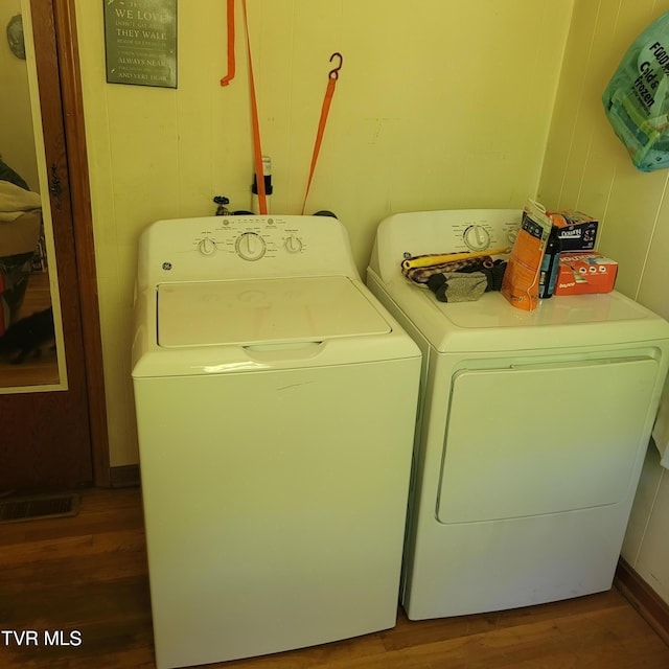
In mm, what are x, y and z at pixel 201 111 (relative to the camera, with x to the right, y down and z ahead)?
(-385, -644, 1863)

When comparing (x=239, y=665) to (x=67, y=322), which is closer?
(x=239, y=665)

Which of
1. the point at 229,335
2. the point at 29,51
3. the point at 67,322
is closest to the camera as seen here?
the point at 229,335

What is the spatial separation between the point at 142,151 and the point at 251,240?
1.37ft

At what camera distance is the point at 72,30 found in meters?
1.69

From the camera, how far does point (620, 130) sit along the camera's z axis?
1.73 metres

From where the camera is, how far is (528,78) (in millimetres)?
2082

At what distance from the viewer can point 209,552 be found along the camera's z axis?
1510 mm

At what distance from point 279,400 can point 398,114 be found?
107 centimetres

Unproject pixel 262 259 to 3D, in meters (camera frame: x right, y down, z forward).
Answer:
(-0.20, -0.21, 1.82)

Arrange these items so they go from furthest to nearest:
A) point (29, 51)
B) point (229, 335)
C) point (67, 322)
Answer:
point (67, 322), point (29, 51), point (229, 335)

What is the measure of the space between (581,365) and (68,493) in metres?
1.71

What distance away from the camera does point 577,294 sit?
5.88 feet

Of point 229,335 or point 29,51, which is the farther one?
point 29,51

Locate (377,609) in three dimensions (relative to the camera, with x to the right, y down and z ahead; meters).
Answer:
(0.12, 0.74, 1.73)

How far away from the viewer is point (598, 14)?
1915mm

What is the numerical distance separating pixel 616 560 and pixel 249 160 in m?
1.61

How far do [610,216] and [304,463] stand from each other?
1.18 meters

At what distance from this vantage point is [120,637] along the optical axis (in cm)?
171

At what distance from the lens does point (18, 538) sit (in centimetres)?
201

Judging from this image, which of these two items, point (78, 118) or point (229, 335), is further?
point (78, 118)

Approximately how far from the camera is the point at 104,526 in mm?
2084

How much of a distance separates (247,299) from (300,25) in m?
0.83
